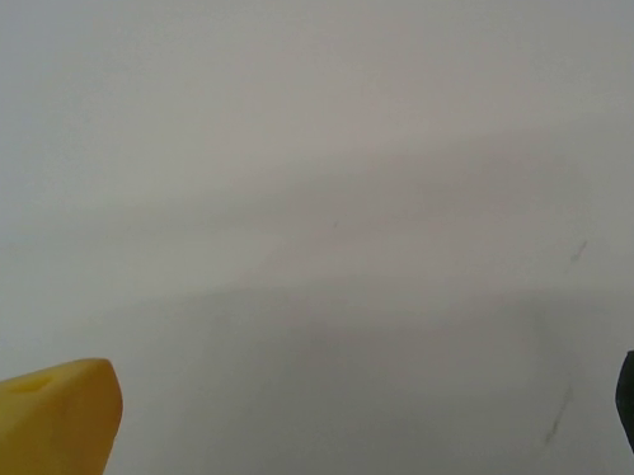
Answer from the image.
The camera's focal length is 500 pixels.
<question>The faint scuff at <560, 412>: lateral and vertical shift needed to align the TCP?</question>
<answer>Go 5.5 centimetres to the right and 4.9 centimetres down.</answer>
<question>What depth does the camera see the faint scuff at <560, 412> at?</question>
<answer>Somewhere near 14.6 centimetres.</answer>
